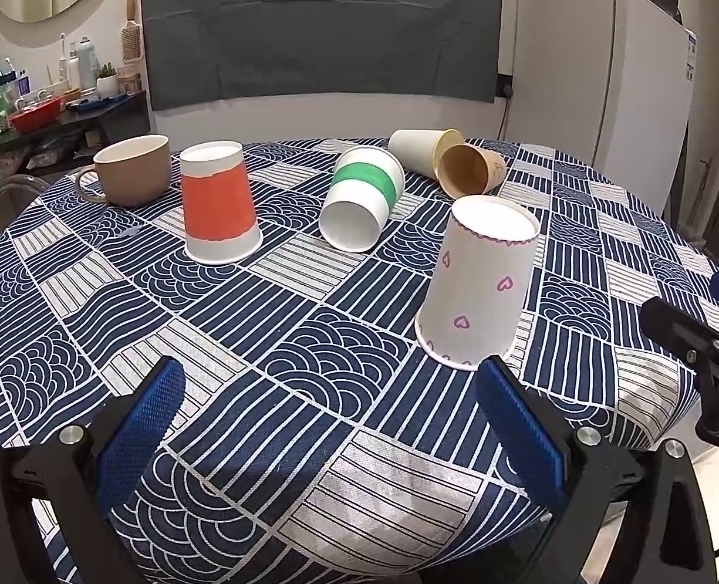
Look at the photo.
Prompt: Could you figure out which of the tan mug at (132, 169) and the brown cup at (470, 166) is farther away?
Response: I'd go with the brown cup.

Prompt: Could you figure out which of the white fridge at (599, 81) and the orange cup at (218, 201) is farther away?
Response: I'd go with the white fridge.

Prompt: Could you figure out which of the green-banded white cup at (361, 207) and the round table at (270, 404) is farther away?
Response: I'd go with the green-banded white cup.

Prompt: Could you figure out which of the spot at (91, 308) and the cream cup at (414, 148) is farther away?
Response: I'd go with the cream cup at (414, 148).

